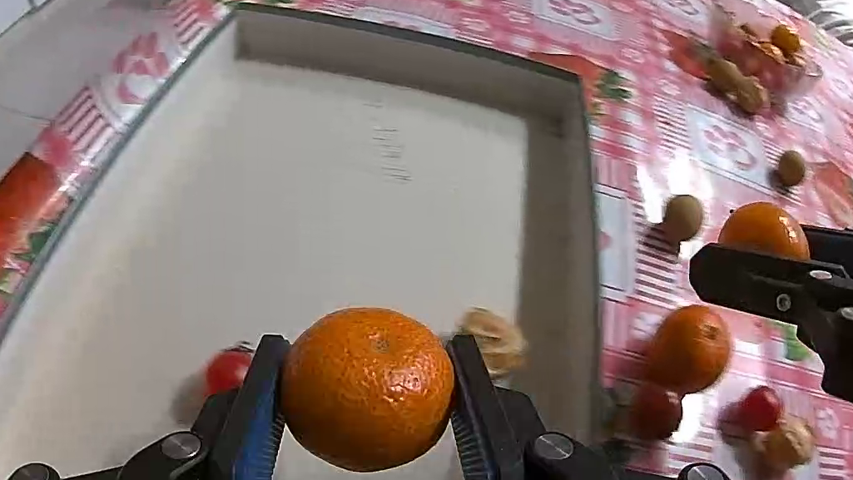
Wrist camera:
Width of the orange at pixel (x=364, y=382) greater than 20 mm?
Yes
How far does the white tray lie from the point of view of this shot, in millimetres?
About 254 mm
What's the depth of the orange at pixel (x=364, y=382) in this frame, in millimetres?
About 94 mm
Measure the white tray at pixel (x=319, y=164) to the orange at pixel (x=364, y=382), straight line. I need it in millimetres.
About 172 mm
